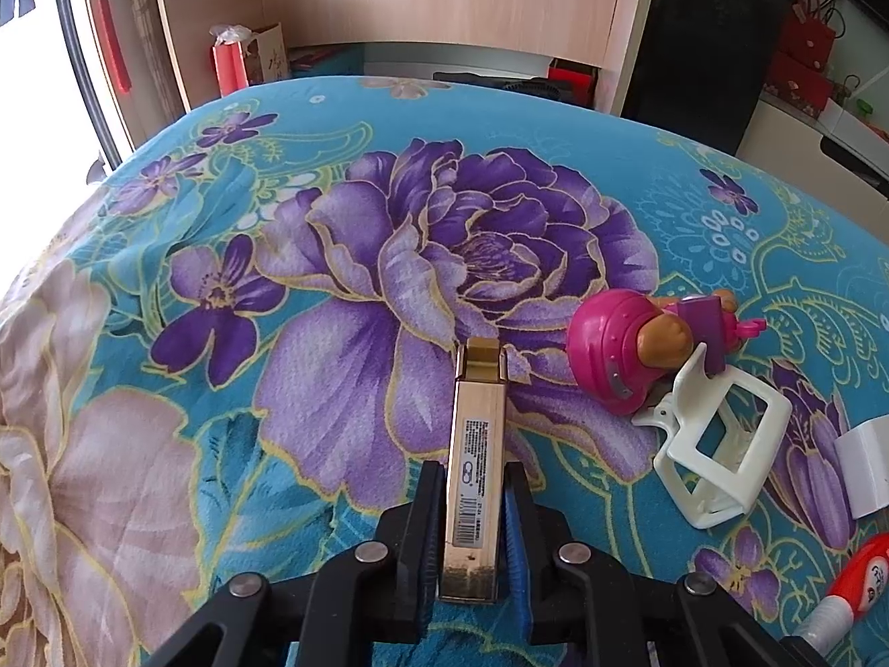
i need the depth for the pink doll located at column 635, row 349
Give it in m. Approximately 0.12 m.
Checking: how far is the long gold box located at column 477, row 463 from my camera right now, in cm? About 11 cm from the camera.
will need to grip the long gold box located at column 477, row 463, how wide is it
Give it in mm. I'd estimate 15 mm.
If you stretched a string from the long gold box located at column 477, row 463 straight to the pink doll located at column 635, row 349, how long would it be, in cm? That's roughly 6 cm.
